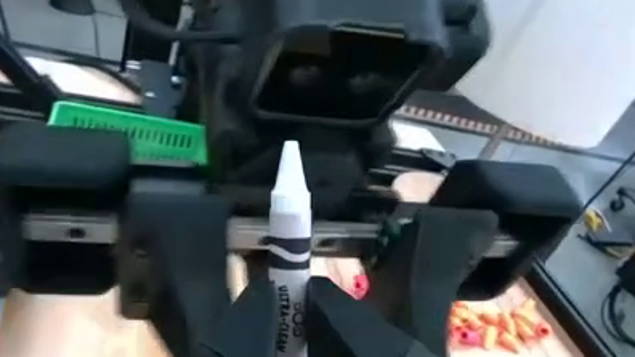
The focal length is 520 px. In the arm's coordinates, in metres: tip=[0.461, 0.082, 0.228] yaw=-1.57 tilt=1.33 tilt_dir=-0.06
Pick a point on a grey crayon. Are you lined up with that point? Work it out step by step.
Grey crayon: at (289, 261)
Where the gripper would land, going straight down: (298, 296)
Gap right in the image ≈ -0.006 m
Gap up in the image ≈ -0.001 m
Image right, in the arm's axes = (cos(yaw), sin(yaw)) = (cos(-1.57), sin(-1.57)) = (0.001, -1.000)
Image up, in the arm's axes = (-sin(yaw), cos(yaw)) = (1.000, 0.001)
Move = gap right × image right + gap up × image up = -0.006 × (0.001, -1.000) + (-0.001) × (1.000, 0.001) = (-0.001, 0.006) m
New position = tip + move = (0.461, 0.082) + (-0.001, 0.006) = (0.460, 0.088) m
Distance to move = √((-0.001)² + 0.006²) = 0.006 m
Lined up (within 0.02 m)? 0.006 < 0.02, so yes
